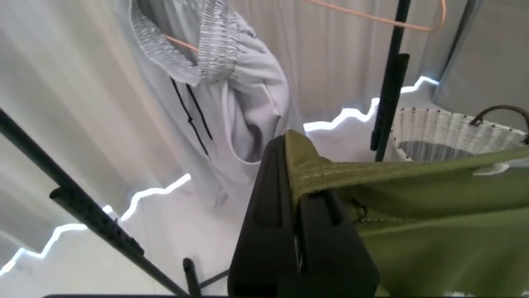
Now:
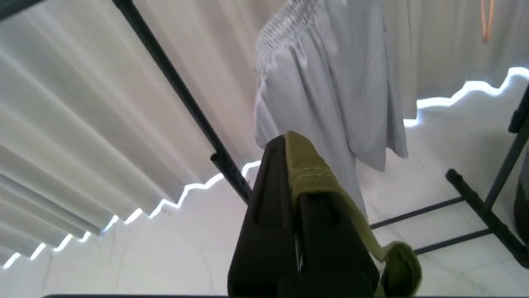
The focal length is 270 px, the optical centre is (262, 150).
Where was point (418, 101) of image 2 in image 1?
[305, 125]
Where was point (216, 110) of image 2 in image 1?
[91, 135]
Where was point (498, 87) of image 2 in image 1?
[366, 114]
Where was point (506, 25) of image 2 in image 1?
[365, 63]
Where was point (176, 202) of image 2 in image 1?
[39, 251]
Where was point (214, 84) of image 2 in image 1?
[87, 104]
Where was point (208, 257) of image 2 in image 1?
out of view
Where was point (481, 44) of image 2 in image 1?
[350, 77]
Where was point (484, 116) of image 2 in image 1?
[358, 138]
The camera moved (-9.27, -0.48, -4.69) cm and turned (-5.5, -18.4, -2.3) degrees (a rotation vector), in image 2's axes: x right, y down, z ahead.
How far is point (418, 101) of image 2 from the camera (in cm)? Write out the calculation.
Same point in image 1: (305, 125)
Lens distortion: small
Corrected for the turn = (305, 125) rotated by (5.5, 18.4, 2.3) degrees = (405, 98)
Disparity in x = 405 - 418 = -13 px
Pixels from centre = 405 - 262 = 143 px
Depth = (focal length * move right - pixels from centre * move ahead) / disparity = (270 * (-9.27) - 143 * (-4.69)) / (-13) = (-2502.9 - (-670.67)) / (-13) = -1832.23 / (-13) = 140.9 cm
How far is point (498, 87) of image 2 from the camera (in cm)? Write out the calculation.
Same point in image 1: (366, 114)
Lens distortion: small
Corrected for the turn = (366, 114) rotated by (5.5, 18.4, 2.3) degrees = (490, 84)
Disparity in x = 490 - 498 = -8 px, too small to triangulate
Estimated depth ~ 132.5 cm
